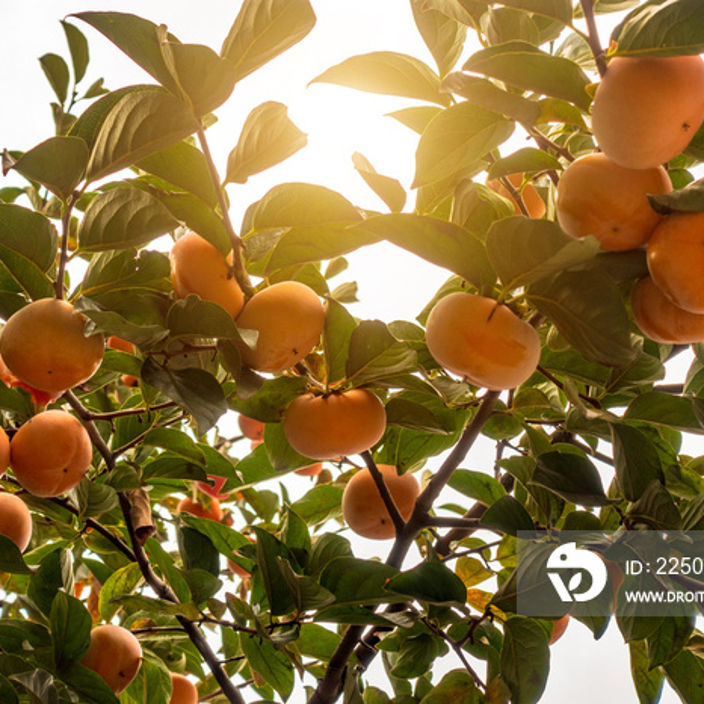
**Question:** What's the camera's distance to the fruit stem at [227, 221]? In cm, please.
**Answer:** 73.2cm

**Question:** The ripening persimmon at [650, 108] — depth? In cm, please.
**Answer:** 62.4cm

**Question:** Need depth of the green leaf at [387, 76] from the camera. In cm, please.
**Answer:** 75.1cm

